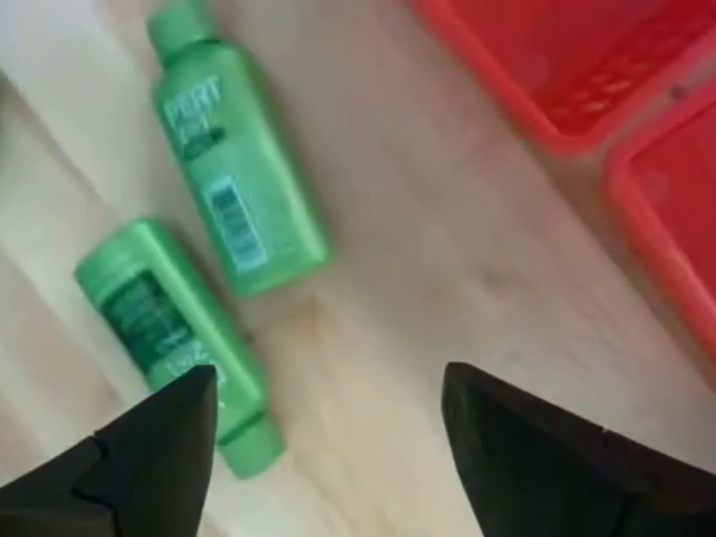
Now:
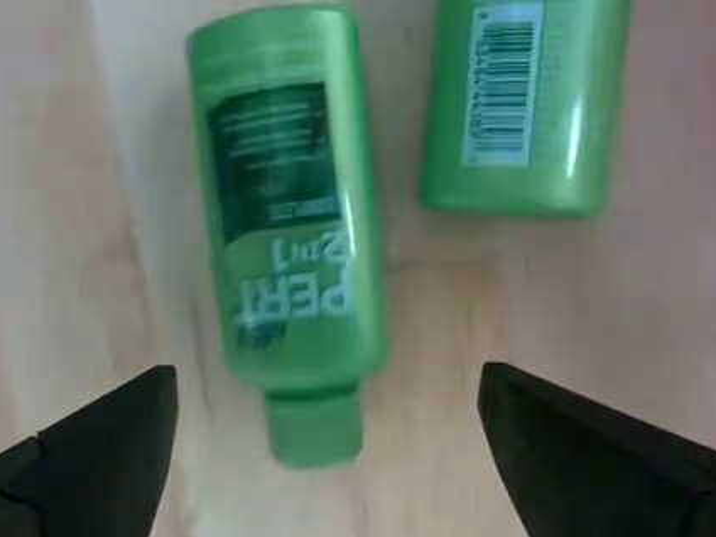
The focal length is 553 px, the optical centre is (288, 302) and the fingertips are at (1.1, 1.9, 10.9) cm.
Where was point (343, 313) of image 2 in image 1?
[224, 382]
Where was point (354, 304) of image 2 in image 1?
[228, 374]
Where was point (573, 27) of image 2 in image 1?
[255, 173]
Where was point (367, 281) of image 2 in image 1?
[231, 356]
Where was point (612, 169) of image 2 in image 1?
[335, 221]
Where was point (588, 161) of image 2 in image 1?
[314, 230]
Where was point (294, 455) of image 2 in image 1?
[245, 470]
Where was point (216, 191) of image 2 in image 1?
[126, 349]
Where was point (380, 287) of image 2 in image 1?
[246, 353]
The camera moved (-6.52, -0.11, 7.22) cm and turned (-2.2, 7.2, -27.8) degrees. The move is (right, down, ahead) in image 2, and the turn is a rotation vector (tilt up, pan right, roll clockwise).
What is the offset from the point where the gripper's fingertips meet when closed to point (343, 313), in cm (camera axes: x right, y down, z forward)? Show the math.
Same point in image 1: (224, 382)
Lens distortion: small
Without the rotation = (224, 382) rotated by (2.2, -7.2, 27.8) degrees = (129, 306)
Disparity in x = 129 - 343 = -214 px
Pixels from centre = 129 - 288 = -159 px
Depth = (focal length · move right - pixels from centre · move ahead) / disparity = (553 · (-6.52) - (-159) · 7.22) / (-214) = (-3605.56 - (-1147.98)) / (-214) = -2457.58 / (-214) = 11.5 cm
Right of the camera = (x - centre x) · depth / focal length = (343 - 288) · 11.5 / 553 = 1.1 cm
Down from the camera = (y - centre y) · depth / focal length = (313 - 302) · 11.5 / 553 = 0.2 cm
Offset = (right, down, depth) - fingertips = (1.1, 0.2, 11.5) - (1.1, 1.9, 10.9) = (0.0, -1.7, 0.6) cm
Between the fingers? maybe
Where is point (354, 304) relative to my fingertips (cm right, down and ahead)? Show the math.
Same point in image 1: (228, 374)
Lens distortion: small
Without the rotation = (228, 374) rotated by (2.2, -7.2, 27.8) degrees = (137, 301)
Disparity in x = 137 - 354 = -217 px
Pixels from centre = 137 - 288 = -151 px
Depth = (focal length · move right - pixels from centre · move ahead) / disparity = (553 · (-6.52) - (-151) · 7.22) / (-217) = (-3605.56 - (-1090.22)) / (-217) = -2515.34 / (-217) = 11.6 cm
Right of the camera = (x - centre x) · depth / focal length = (354 - 288) · 11.6 / 553 = 1.4 cm
Down from the camera = (y - centre y) · depth / focal length = (304 - 302) · 11.6 / 553 = 0.0 cm
Offset = (right, down, depth) - fingertips = (1.4, 0.0, 11.6) - (1.1, 1.9, 10.9) = (0.3, -1.9, 0.7) cm
Between the fingers? maybe
